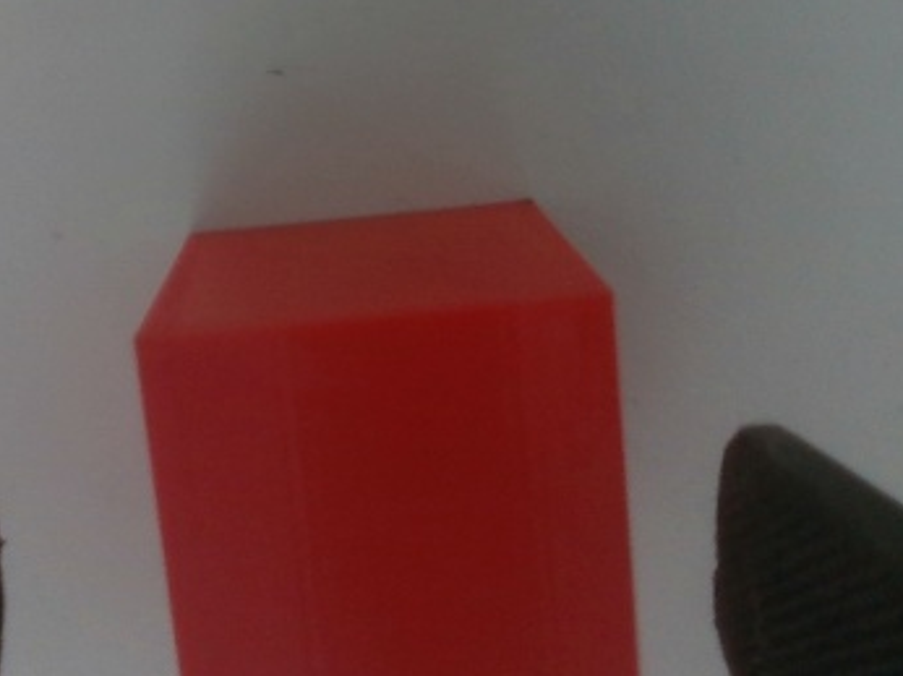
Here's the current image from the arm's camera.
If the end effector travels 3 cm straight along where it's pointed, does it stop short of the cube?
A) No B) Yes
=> A
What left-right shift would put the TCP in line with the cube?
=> Right: 0.3 cm.
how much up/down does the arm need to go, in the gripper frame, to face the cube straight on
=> Up: 0.2 cm.
